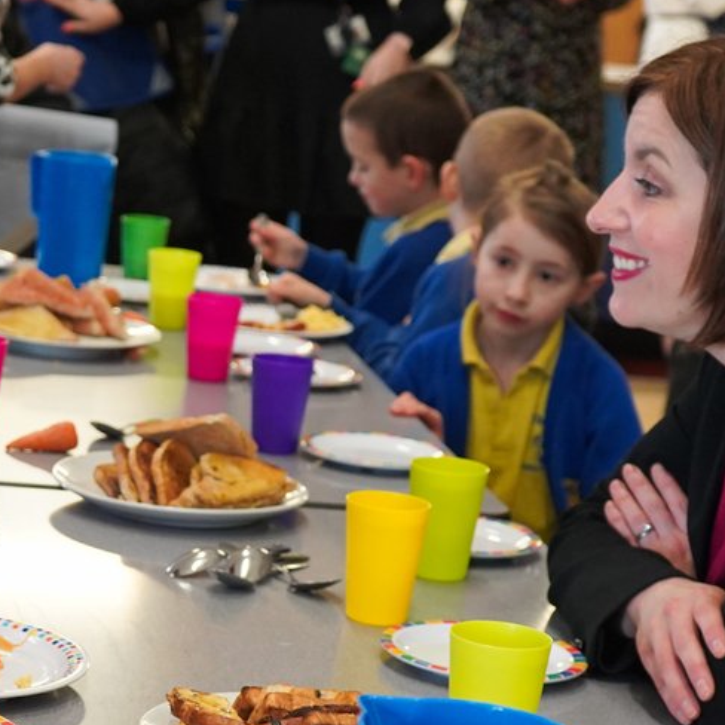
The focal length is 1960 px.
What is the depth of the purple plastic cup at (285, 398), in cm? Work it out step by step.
Edges: (283, 353), (277, 456)
Physical span ≈ 12.8 cm
Span in pixels = √((283 - 277)² + (456 - 353)²) = 103 px
Distance = focal length · physical span / span in pixels = 1960 · 12.8 / 103 = 243.6 cm
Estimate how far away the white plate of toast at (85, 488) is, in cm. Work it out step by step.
Edges: (51, 469), (302, 507)
Physical span ≈ 26.8 cm
Span in pixels = √((302 - 51)² + (507 - 469)²) = 254 px
Distance = focal length · physical span / span in pixels = 1960 · 26.8 / 254 = 206.8 cm
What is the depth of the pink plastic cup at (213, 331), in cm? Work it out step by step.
Edges: (216, 292), (204, 382)
Physical span ≈ 13.2 cm
Span in pixels = √((216 - 204)² + (382 - 292)²) = 91 px
Distance = focal length · physical span / span in pixels = 1960 · 13.2 / 91 = 284.3 cm
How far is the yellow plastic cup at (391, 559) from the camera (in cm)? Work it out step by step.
Edges: (389, 491), (374, 627)
Physical span ≈ 12.3 cm
Span in pixels = √((389 - 374)² + (627 - 491)²) = 137 px
Distance = focal length · physical span / span in pixels = 1960 · 12.3 / 137 = 176.0 cm
